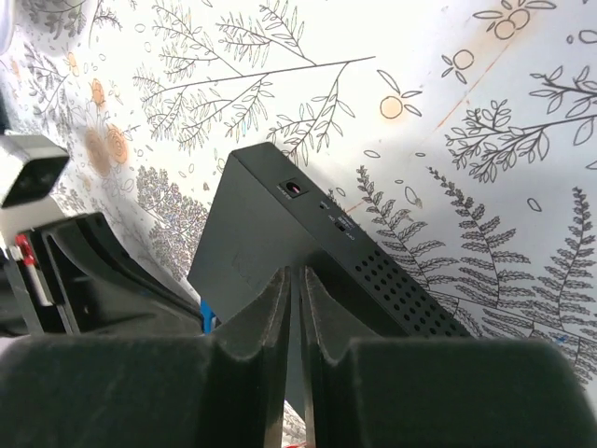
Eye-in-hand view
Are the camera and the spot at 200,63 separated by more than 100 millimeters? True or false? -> true
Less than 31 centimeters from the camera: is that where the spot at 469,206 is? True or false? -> true
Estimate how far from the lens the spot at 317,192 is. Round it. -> 16 centimeters
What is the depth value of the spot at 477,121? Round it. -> 11 centimeters
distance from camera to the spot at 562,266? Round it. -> 11 centimeters
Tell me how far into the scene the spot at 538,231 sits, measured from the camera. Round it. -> 11 centimeters
